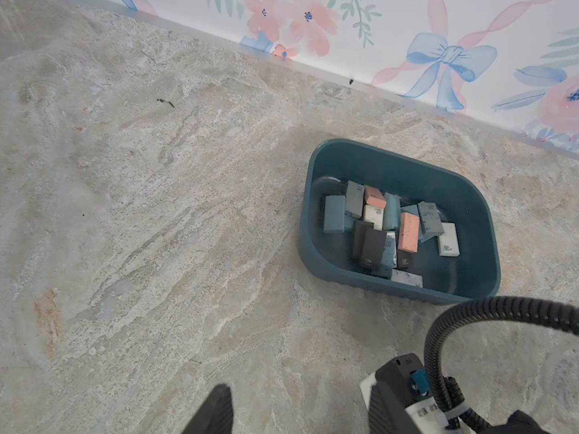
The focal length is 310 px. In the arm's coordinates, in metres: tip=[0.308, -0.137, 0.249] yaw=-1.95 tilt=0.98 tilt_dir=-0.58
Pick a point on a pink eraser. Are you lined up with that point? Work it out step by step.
Pink eraser: pixel (409, 229)
Spot straight below the gripper: (234, 393)
Error right in the image ≈ 0.197 m
Error up in the image ≈ 0.171 m
Image right, in the arm's axes = (cos(yaw), sin(yaw)) = (cos(-1.95), sin(-1.95)) = (-0.370, -0.929)
Image up, in the arm's axes = (-sin(yaw), cos(yaw)) = (0.929, -0.370)
Move = error right × image right + error up × image up = 0.197 × (-0.370, -0.929) + 0.171 × (0.929, -0.370) = (0.086, -0.246) m
Goal = tip + move = (0.308, -0.137) + (0.086, -0.246) = (0.394, -0.383) m
Distance to move = √(0.086² + (-0.246)²) = 0.261 m
Lined up (within 0.02 m)? 0.261 ≥ 0.02, so no
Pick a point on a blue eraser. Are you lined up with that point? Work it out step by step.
Blue eraser: pixel (335, 202)
Spot straight below the gripper: (234, 393)
Error right in the image ≈ 0.101 m
Error up in the image ≈ 0.195 m
Image right, in the arm's axes = (cos(yaw), sin(yaw)) = (cos(-1.95), sin(-1.95)) = (-0.370, -0.929)
Image up, in the arm's axes = (-sin(yaw), cos(yaw)) = (0.929, -0.370)
Move = error right × image right + error up × image up = 0.101 × (-0.370, -0.929) + 0.195 × (0.929, -0.370) = (0.144, -0.166) m
Goal = tip + move = (0.308, -0.137) + (0.144, -0.166) = (0.452, -0.303) m
Distance to move = √(0.144² + (-0.166)²) = 0.220 m
Lined up (within 0.02 m)? 0.220 ≥ 0.02, so no
